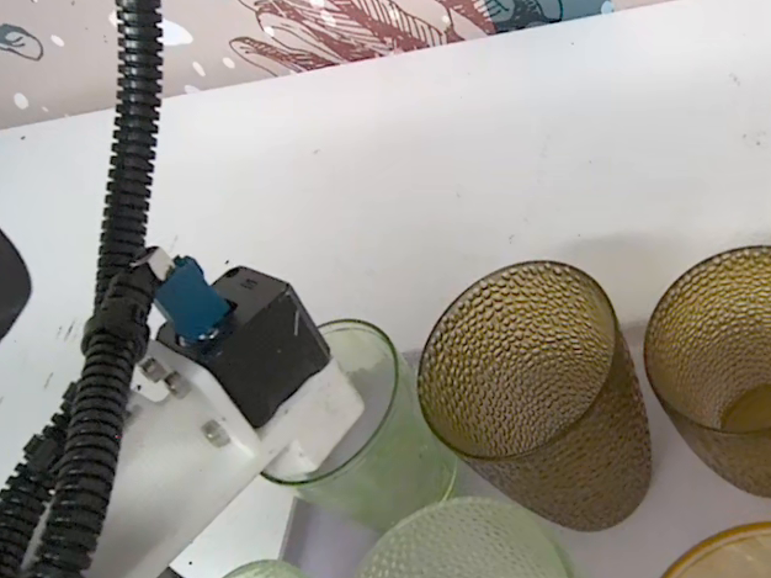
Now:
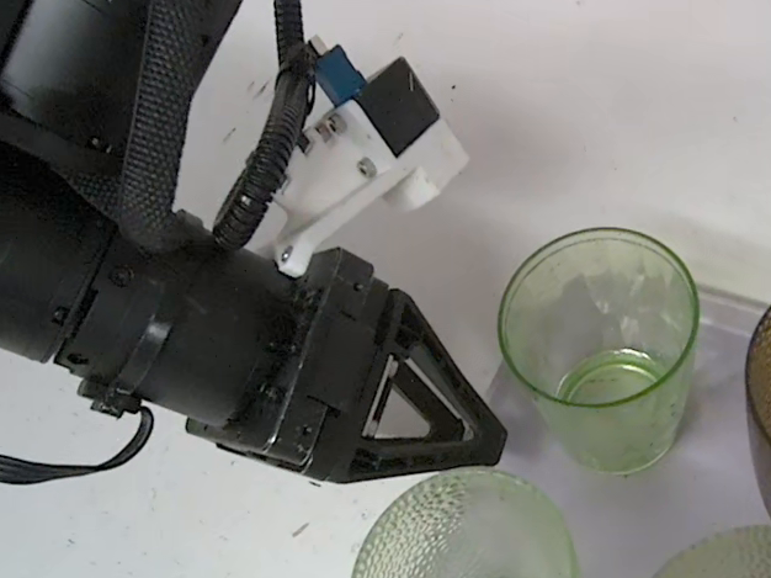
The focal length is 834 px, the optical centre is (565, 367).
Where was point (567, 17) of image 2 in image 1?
[308, 167]
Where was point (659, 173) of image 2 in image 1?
[406, 263]
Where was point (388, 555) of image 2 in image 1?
out of view
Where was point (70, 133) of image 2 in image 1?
moved
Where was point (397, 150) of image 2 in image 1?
moved
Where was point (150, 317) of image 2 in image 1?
moved
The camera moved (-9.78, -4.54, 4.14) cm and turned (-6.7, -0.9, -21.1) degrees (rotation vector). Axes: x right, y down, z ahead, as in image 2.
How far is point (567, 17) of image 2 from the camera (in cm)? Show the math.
Match in image 1: (308, 167)
Lens distortion: small, but non-square pixels can throw off triangulation
Depth: about 50.6 cm
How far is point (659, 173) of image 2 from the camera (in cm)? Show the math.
Match in image 1: (406, 263)
Lens distortion: small, but non-square pixels can throw off triangulation
Depth: about 43.5 cm
